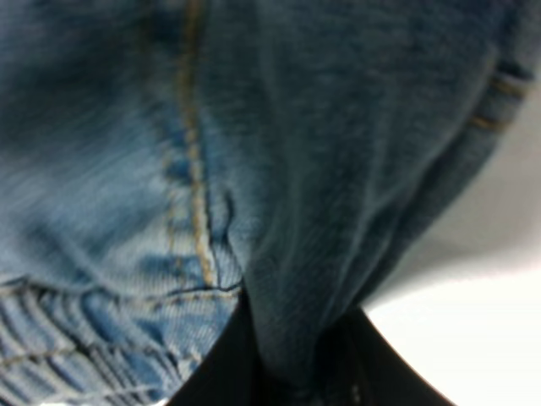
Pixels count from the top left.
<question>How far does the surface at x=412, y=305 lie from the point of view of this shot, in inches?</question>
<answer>about 5.1 inches</answer>
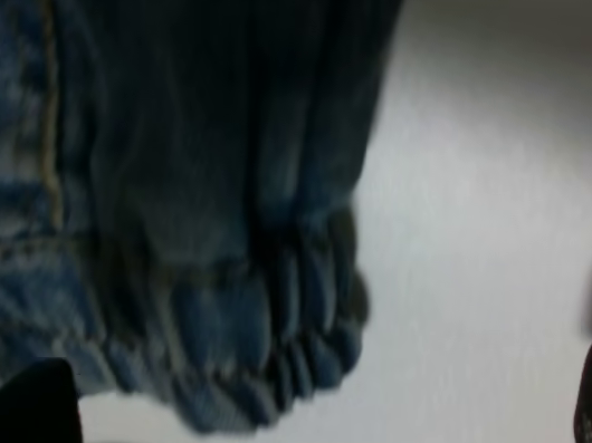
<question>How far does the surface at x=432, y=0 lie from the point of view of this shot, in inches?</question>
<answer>about 4.3 inches</answer>
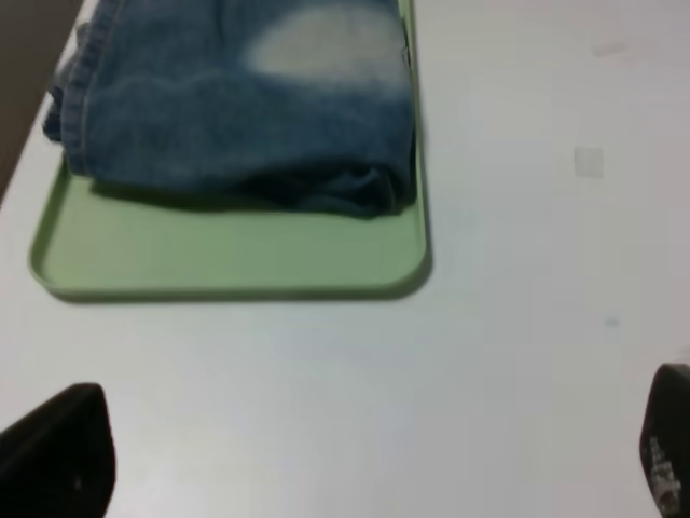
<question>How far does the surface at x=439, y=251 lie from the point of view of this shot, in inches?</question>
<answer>about 17.9 inches</answer>
